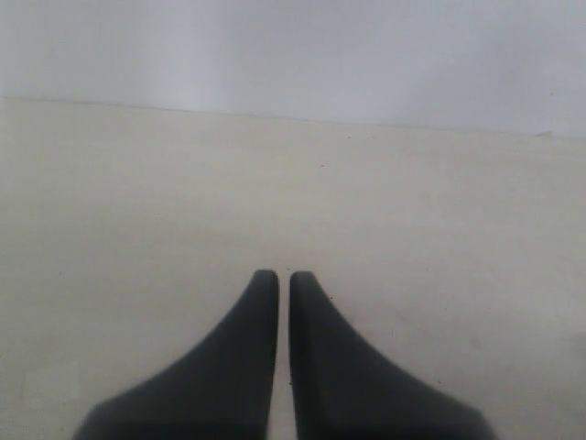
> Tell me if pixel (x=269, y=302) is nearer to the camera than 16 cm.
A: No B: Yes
B
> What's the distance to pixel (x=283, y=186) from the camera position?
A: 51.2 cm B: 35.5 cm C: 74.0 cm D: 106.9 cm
A
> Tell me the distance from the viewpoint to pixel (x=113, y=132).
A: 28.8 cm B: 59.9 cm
B
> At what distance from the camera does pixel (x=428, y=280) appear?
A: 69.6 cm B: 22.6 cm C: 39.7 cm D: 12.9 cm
C
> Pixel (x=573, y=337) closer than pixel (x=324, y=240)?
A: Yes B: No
A
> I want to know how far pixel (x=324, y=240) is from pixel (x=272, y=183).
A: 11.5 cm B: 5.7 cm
A
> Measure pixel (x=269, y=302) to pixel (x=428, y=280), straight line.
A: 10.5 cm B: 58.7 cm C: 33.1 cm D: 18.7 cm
C
